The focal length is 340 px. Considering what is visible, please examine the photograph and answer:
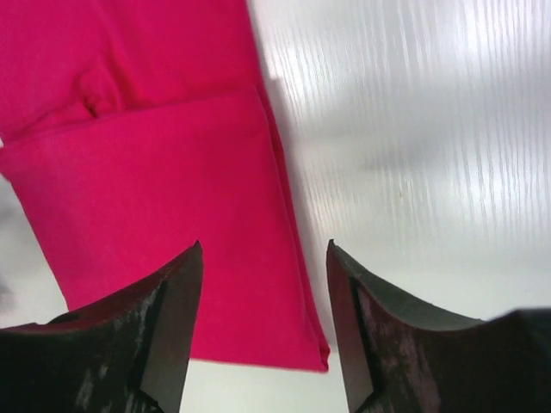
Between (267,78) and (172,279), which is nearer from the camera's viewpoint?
(172,279)

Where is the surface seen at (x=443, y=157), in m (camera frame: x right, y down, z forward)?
(0.085, -0.026, 0.171)

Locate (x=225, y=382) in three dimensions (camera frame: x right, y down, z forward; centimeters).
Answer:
(-4.9, 16.4, 31.6)

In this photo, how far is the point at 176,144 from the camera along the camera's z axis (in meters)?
0.215

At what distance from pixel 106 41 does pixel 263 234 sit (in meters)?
0.152

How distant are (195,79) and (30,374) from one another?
0.176m

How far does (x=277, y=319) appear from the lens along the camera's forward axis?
253 mm

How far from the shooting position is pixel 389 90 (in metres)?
0.167

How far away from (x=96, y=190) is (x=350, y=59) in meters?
0.200

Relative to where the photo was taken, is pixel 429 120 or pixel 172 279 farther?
pixel 429 120

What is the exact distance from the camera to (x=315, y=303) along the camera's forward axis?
0.239 m

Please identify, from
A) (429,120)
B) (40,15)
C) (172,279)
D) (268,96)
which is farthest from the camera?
(40,15)

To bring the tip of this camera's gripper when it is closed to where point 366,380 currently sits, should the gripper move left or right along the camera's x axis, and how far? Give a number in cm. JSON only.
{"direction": "right", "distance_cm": 2.8}

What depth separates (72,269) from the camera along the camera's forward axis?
0.303m

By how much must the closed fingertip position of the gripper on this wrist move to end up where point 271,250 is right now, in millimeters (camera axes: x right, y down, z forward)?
(2, 9, 77)

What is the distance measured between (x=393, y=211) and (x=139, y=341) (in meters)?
0.153

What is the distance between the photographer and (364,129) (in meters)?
0.178

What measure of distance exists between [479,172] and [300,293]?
13.2cm

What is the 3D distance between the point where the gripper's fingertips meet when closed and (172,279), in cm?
5.2

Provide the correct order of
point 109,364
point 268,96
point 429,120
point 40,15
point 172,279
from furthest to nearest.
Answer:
point 40,15 → point 268,96 → point 429,120 → point 172,279 → point 109,364

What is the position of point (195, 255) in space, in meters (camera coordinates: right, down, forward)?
(-0.033, 0.019, 0.133)

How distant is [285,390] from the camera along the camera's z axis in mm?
292

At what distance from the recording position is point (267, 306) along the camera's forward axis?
25.0cm

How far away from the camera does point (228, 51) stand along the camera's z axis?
182 mm

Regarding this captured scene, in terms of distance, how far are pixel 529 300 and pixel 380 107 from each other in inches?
5.41

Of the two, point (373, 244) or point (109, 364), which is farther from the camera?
point (373, 244)

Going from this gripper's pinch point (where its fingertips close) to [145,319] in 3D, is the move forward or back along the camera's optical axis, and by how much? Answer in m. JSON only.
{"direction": "back", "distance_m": 0.066}
